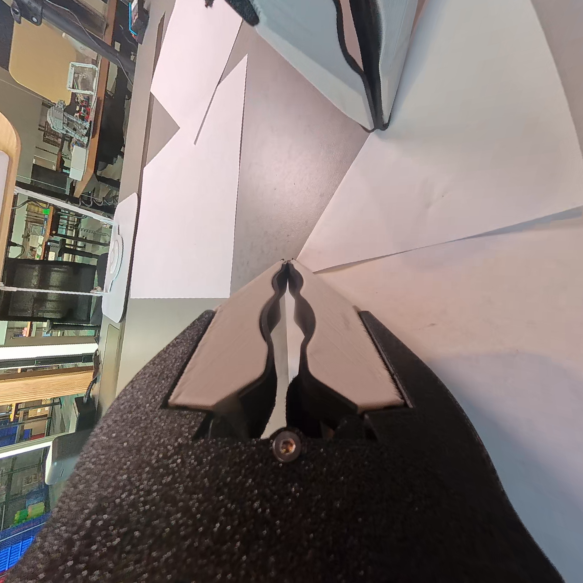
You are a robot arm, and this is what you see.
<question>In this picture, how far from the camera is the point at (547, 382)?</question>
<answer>From the lens, the point at (547, 382) is about 74mm away.</answer>
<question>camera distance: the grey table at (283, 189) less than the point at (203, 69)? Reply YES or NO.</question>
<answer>YES</answer>
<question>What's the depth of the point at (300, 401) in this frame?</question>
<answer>The range from the camera to the point at (300, 401) is 138mm.</answer>
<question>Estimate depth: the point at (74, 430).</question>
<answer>In camera coordinates, the point at (74, 430) has a depth of 449mm.</answer>
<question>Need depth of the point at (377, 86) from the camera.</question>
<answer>In this image, the depth of the point at (377, 86) is roughly 102mm.</answer>
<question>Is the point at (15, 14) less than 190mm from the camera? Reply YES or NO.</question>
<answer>NO</answer>
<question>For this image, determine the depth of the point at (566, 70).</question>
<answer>Judging by eye, the point at (566, 70) is 78mm from the camera.</answer>
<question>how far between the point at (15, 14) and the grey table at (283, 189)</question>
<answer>The segment joining the point at (15, 14) and the grey table at (283, 189) has a length of 671mm.</answer>
